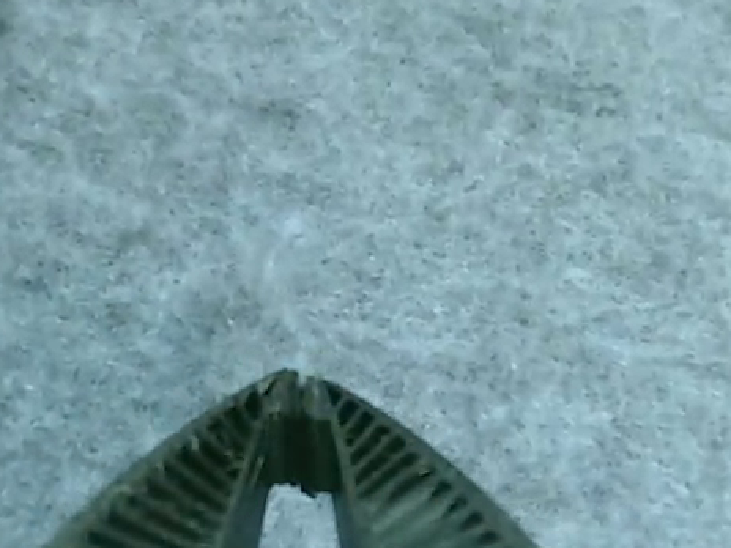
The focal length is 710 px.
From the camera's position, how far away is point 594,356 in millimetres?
164

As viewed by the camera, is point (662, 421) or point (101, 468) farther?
point (662, 421)

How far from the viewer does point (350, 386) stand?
0.152m

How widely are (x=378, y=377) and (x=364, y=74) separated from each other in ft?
0.241

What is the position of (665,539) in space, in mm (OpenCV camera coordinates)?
(64, 57, 156)

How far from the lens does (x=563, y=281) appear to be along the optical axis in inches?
6.59

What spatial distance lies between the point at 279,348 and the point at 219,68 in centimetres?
6.8

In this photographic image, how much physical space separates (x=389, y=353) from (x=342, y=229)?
3.0cm

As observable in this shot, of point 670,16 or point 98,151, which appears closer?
point 98,151

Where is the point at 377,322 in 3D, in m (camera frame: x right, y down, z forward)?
(0.003, 0.011, 0.157)

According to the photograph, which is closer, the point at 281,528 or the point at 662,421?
the point at 281,528

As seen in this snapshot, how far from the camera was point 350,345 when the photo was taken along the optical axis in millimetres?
154

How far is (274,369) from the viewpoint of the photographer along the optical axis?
150 mm

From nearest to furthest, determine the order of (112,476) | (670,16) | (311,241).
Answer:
1. (112,476)
2. (311,241)
3. (670,16)

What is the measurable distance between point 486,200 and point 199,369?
0.077m

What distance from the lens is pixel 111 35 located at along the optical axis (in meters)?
0.164

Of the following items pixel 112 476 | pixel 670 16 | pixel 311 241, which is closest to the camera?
pixel 112 476

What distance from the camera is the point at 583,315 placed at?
0.166 m

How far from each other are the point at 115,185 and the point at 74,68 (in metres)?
0.030

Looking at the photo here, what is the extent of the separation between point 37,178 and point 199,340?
5.0cm

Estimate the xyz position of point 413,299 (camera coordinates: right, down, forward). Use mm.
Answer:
(11, 6, 160)

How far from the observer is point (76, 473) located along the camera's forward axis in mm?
139

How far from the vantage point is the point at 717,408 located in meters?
0.165
